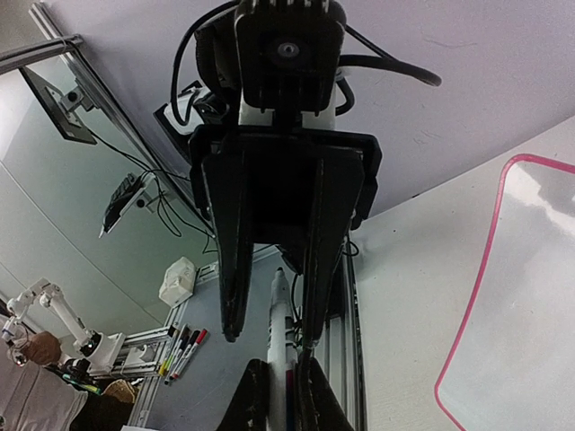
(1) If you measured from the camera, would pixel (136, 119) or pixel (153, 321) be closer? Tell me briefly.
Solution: Pixel (136, 119).
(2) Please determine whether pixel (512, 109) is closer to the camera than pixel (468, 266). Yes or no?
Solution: no
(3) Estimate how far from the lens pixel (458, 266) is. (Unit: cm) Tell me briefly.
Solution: About 45.4cm from the camera.
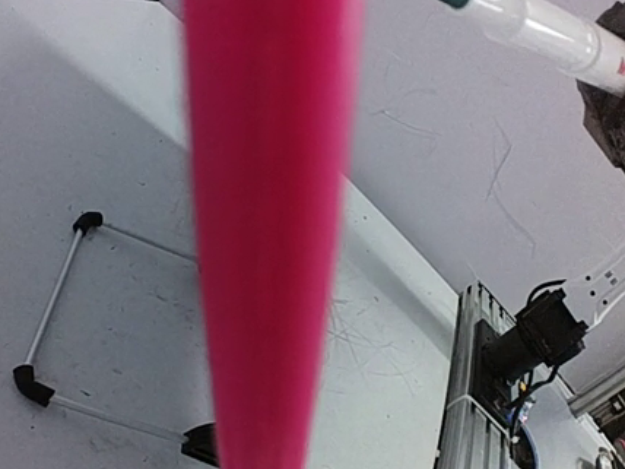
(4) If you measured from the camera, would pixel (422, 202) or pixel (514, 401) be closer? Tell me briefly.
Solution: Pixel (514, 401).
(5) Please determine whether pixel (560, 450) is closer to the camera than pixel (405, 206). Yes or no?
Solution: yes
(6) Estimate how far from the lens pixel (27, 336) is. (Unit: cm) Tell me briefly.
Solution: About 24.3cm from the camera.
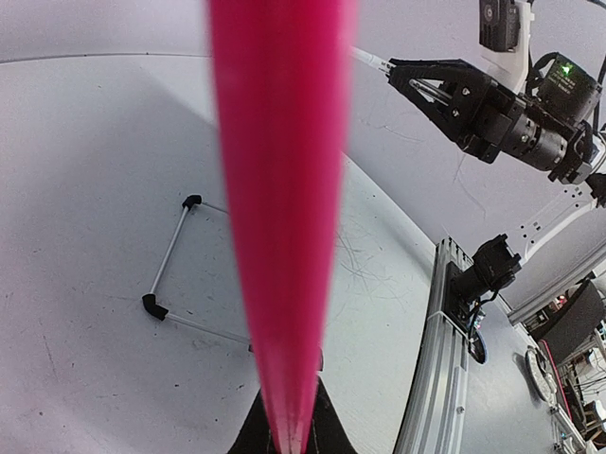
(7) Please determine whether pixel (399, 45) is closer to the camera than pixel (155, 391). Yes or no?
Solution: no
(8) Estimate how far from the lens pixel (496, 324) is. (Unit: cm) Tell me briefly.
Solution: About 62.2cm from the camera.
